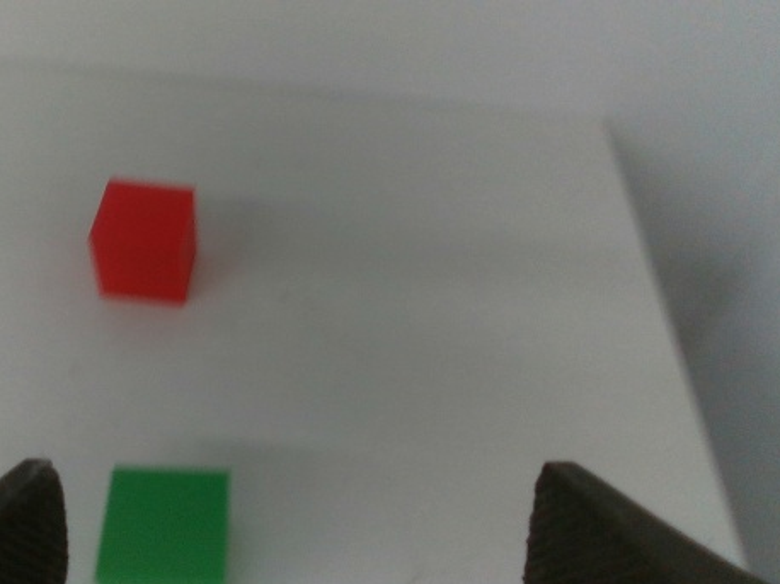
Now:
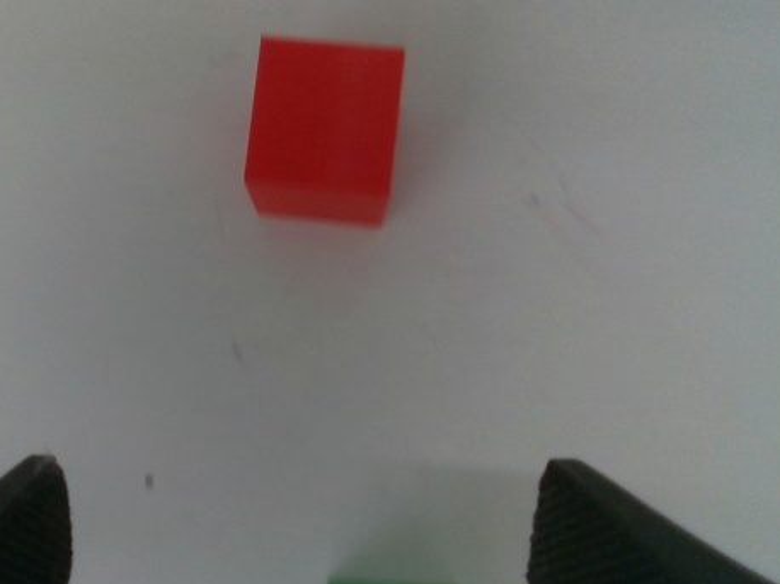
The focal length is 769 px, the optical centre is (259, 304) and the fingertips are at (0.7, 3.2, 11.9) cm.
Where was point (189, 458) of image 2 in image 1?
[28, 434]
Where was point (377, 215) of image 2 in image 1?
[181, 295]
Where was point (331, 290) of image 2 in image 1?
[146, 337]
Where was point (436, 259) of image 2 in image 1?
[220, 324]
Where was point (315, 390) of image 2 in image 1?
[130, 392]
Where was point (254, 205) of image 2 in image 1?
[97, 271]
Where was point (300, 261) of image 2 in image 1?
[126, 319]
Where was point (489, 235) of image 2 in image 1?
[257, 311]
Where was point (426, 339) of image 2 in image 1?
[212, 365]
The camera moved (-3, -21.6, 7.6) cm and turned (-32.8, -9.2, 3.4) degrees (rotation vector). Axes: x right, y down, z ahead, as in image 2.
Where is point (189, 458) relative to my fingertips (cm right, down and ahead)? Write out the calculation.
In image 1: (28, 434)
Lens distortion: small
With the camera's turn undone = (28, 434) rotated by (32.8, 9.2, -3.4) degrees = (144, -12)
Parallax in y = -12 - 458 = -470 px
Pixels from centre = -12 - 304 = -316 px
Depth = (focal length * move down - pixels from centre * move ahead) / parallax = (769 * (-21.6) - (-316) * 7.6) / (-470) = (-16610.4 - (-2401.6)) / (-470) = -14208.8 / (-470) = 30.2 cm
Right of the camera = (x - centre x) * depth / focal length = (189 - 259) * 30.2 / 769 = -2.7 cm
Down from the camera = (y - centre y) * depth / focal length = (458 - 304) * 30.2 / 769 = 6.0 cm
Offset = (right, down, depth) - fingertips = (-2.7, 6.0, 30.2) - (0.7, 3.2, 11.9) = (-3.4, 2.8, 18.3) cm
Between the fingers? no
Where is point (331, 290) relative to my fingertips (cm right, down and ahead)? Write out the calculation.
In image 1: (146, 337)
Lens distortion: small
With the camera's turn undone = (146, 337) rotated by (32.8, 9.2, -3.4) degrees = (254, -140)
Parallax in y = -140 - 290 = -430 px
Pixels from centre = -140 - 304 = -444 px
Depth = (focal length * move down - pixels from centre * move ahead) / parallax = (769 * (-21.6) - (-444) * 7.6) / (-430) = (-16610.4 - (-3374.4)) / (-430) = -13236 / (-430) = 30.8 cm
Right of the camera = (x - centre x) * depth / focal length = (331 - 259) * 30.8 / 769 = 2.9 cm
Down from the camera = (y - centre y) * depth / focal length = (290 - 304) * 30.8 / 769 = -0.6 cm
Offset = (right, down, depth) - fingertips = (2.9, -0.6, 30.8) - (0.7, 3.2, 11.9) = (2.2, -3.8, 18.9) cm
Between the fingers? no
